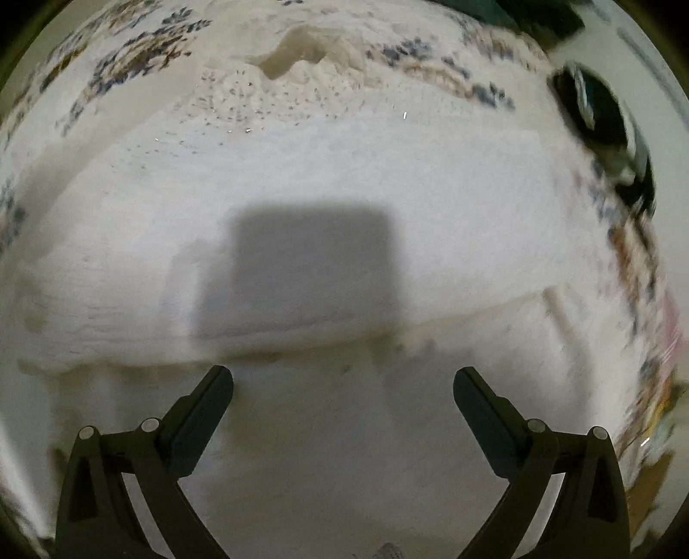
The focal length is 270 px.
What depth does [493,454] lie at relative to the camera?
0.207 feet

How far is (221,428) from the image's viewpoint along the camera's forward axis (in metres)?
0.087

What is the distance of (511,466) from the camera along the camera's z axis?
0.051 metres
